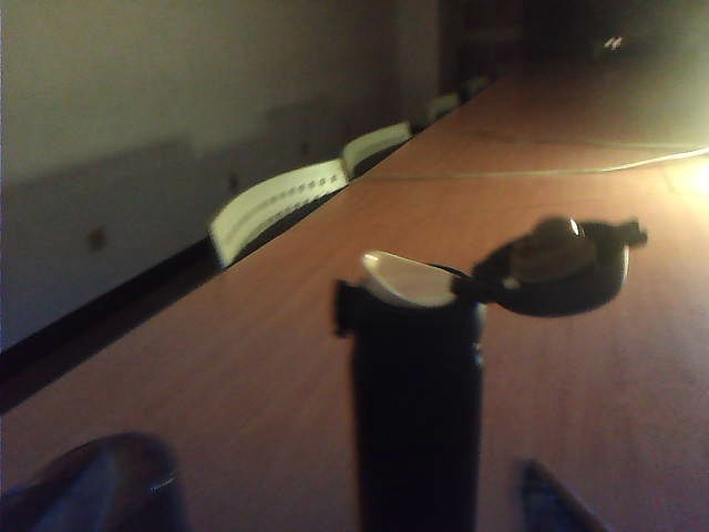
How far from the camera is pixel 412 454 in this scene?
0.754ft

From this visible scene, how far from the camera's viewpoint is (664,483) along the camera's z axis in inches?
14.50

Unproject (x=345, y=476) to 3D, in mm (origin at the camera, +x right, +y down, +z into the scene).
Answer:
(-12, 166, 396)

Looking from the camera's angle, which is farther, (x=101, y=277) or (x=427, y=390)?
(x=101, y=277)

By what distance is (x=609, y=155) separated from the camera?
133.5 cm

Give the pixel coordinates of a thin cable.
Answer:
[554,171]

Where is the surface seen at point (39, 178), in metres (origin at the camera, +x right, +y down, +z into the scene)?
(-1.367, -0.363, 2.152)

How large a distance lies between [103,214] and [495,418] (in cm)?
246.6

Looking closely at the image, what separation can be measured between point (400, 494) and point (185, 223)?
2.957 m

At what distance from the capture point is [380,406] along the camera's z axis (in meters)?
0.226

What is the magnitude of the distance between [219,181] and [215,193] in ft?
0.293

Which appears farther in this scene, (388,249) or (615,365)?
(388,249)

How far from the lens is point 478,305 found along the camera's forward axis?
213 mm

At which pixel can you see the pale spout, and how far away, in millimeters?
(404,278), 224 millimeters

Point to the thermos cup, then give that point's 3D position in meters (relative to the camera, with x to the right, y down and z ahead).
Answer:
(418, 421), at (0.025, 0.069, 0.221)

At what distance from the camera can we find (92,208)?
2.399 m

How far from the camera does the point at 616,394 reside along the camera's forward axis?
18.27 inches

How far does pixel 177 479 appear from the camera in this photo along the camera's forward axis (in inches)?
15.93

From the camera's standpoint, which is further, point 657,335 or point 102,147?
point 102,147

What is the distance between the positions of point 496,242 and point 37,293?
2.123 meters
